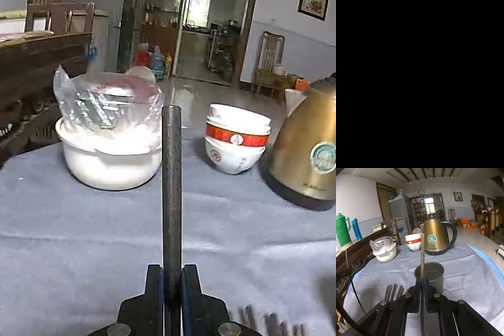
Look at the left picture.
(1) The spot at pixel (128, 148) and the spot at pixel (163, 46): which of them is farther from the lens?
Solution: The spot at pixel (163, 46).
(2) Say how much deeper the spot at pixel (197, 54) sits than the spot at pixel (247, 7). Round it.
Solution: About 0.7 m.
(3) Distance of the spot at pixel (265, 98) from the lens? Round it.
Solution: About 4.2 m.
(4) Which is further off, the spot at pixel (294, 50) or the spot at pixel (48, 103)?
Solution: The spot at pixel (294, 50).
